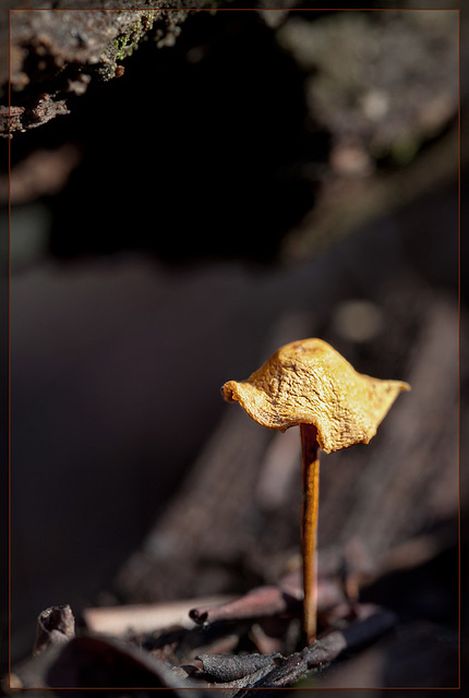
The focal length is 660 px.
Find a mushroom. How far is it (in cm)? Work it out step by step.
Location: (320, 422)
Endpoints: (313, 339), (313, 640)
Size in the image = 640 − 339 = 301 px
Actual size ≈ 3.9 cm
Distance = focal length × actual size ÷ size in the image = 660 × 3.9 ÷ 301 = 8.6 cm
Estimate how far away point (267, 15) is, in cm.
12.1
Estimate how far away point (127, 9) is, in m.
0.091
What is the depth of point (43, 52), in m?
0.084
